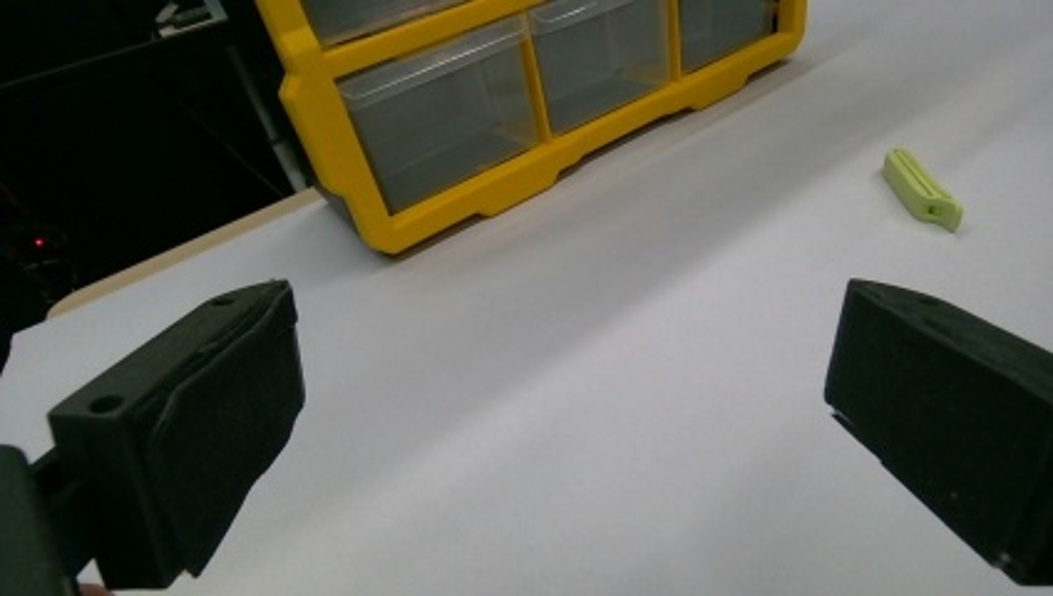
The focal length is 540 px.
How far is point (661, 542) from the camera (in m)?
0.159
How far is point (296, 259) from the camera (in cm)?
35.6
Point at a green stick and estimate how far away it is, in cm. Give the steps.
Position in the image: (922, 189)
Opposite edges: (905, 207), (933, 179)
Apparent size = √((933 − 905)² + (207 − 179)²) = 40 px
Actual size ≈ 1.8 cm
Depth = focal length × actual size / apparent size = 540 × 1.8 / 40 = 24.3 cm
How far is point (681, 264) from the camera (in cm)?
26.5
